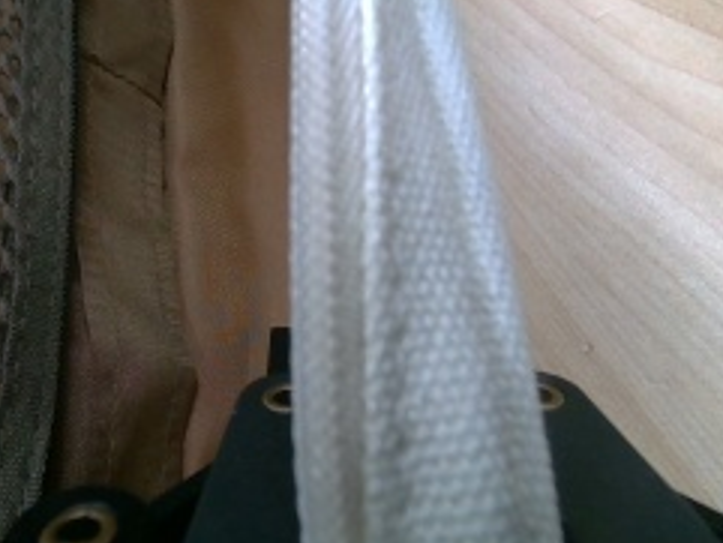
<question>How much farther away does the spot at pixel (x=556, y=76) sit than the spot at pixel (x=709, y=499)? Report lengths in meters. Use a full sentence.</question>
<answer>The spot at pixel (x=556, y=76) is more remote from the camera than the spot at pixel (x=709, y=499) by 0.042 metres.</answer>
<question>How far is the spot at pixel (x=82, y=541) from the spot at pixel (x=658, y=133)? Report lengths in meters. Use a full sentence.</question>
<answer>The spot at pixel (x=658, y=133) lies at a distance from the spot at pixel (x=82, y=541) of about 0.190 metres.</answer>
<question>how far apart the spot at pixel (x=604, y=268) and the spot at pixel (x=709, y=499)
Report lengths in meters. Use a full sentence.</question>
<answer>The distance separating the spot at pixel (x=604, y=268) and the spot at pixel (x=709, y=499) is roughly 0.063 metres.</answer>
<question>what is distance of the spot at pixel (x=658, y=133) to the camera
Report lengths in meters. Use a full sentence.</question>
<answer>In this image, the depth of the spot at pixel (x=658, y=133) is roughly 0.198 metres.</answer>
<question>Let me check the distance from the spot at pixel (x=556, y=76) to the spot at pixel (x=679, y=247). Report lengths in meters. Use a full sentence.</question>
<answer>From the spot at pixel (x=556, y=76) to the spot at pixel (x=679, y=247) it is 0.065 metres.</answer>
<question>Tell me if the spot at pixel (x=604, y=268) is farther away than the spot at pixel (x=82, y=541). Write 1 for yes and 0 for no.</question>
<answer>1</answer>
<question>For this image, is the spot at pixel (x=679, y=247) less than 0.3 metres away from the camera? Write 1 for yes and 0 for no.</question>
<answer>1</answer>
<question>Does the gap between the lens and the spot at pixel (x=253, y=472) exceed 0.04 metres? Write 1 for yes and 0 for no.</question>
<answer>1</answer>
